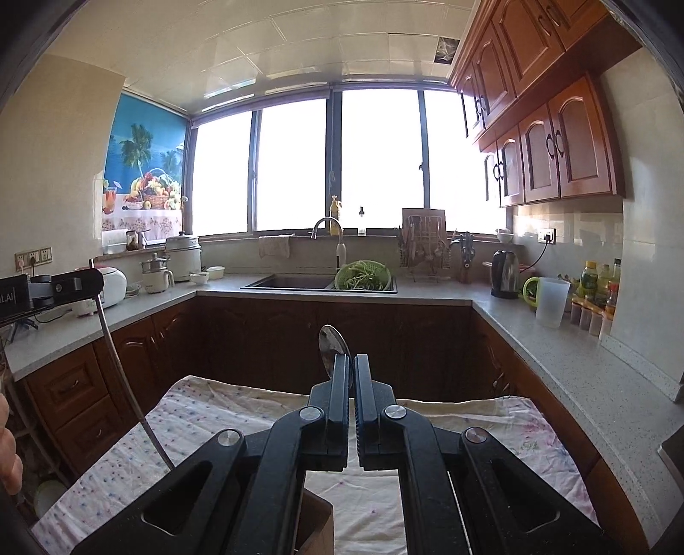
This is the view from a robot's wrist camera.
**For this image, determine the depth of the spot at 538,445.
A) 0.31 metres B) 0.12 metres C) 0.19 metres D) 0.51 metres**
A

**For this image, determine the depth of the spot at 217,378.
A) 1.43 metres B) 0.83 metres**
A

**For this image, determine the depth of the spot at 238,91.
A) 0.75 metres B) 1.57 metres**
B

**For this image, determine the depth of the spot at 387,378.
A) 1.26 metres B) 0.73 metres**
A

